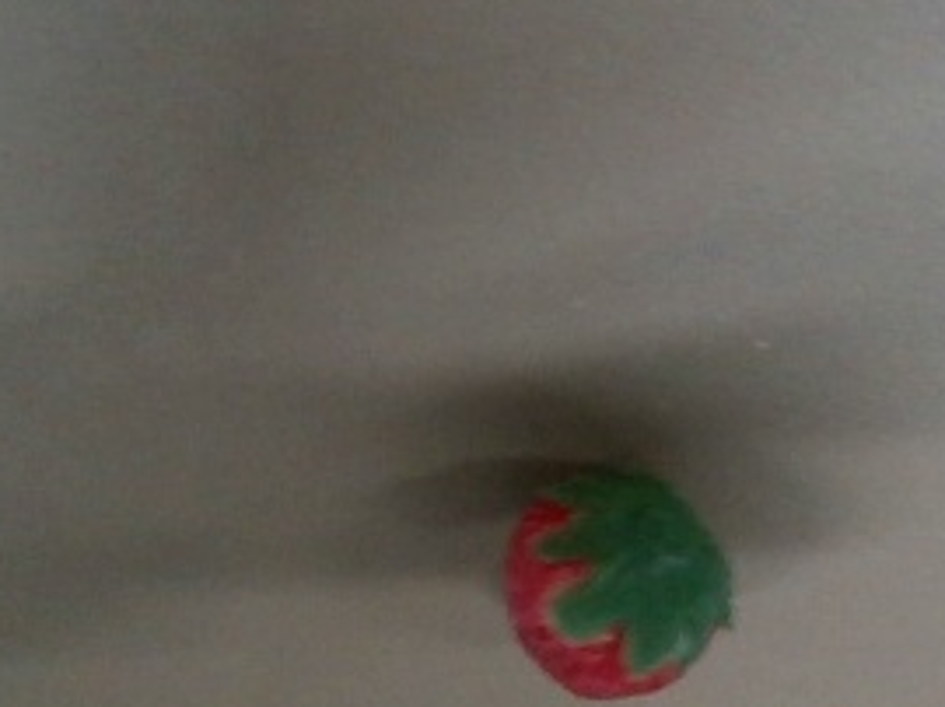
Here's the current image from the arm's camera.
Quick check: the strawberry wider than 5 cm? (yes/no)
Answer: No.
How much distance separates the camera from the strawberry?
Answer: Around 18.7 cm.
